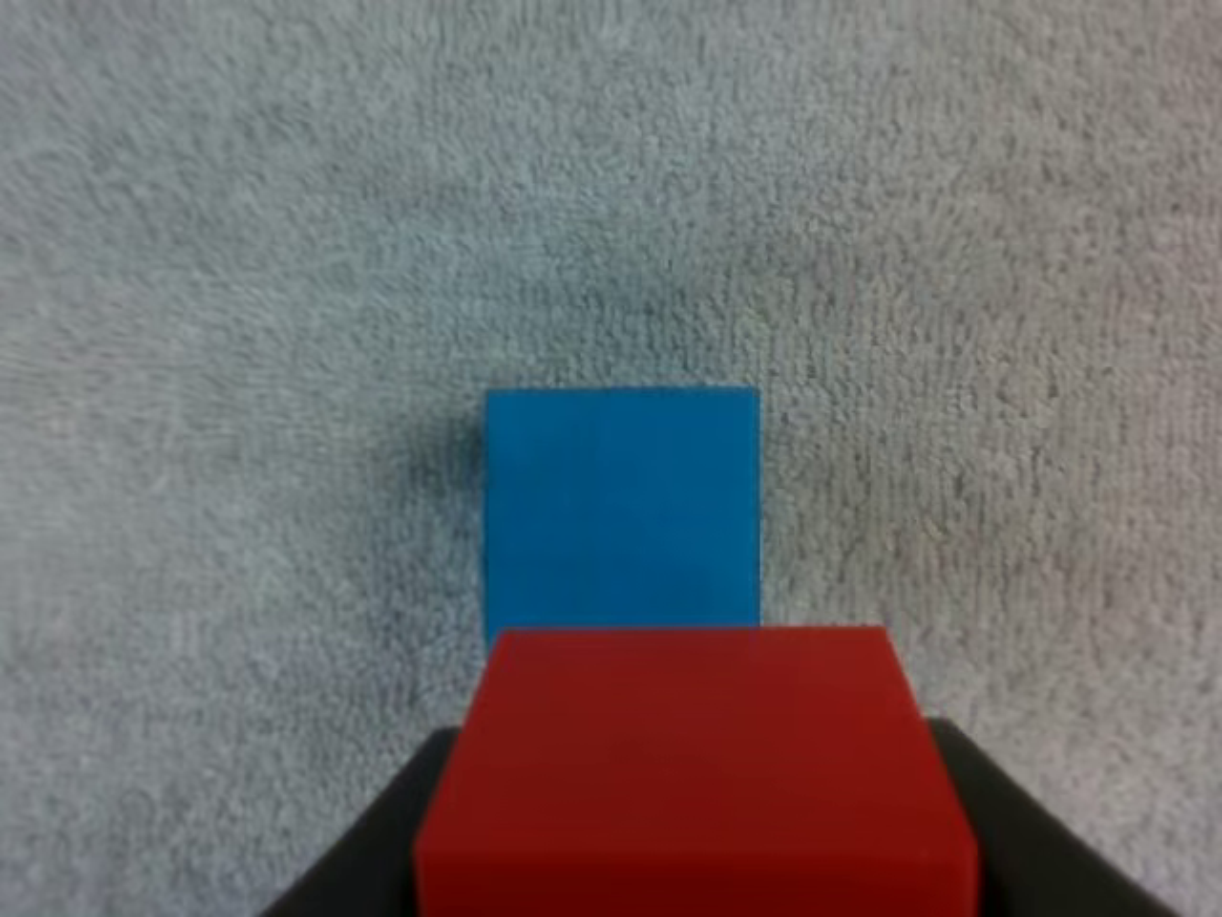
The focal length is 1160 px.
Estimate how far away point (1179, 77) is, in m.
0.21
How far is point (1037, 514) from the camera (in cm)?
21.1
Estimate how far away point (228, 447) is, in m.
0.21
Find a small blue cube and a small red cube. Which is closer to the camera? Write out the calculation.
Small blue cube: at (621, 507), depth ≈ 17.0 cm
Small red cube: at (699, 767), depth ≈ 9.2 cm
Compare the depths: 9.2 < 17.0
Closer to the camera: small red cube
